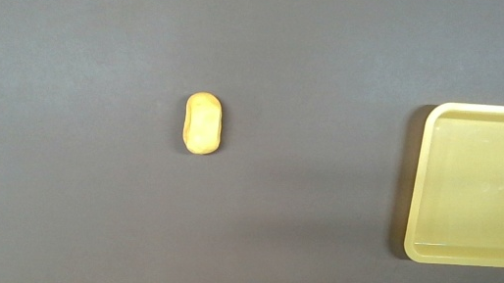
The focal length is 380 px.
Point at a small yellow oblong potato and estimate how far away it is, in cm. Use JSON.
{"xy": [203, 111], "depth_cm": 56.1}
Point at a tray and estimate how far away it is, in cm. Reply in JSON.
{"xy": [465, 211], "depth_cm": 63.1}
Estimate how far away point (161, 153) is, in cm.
61.7
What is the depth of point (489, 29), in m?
0.575
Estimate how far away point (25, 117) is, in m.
0.604
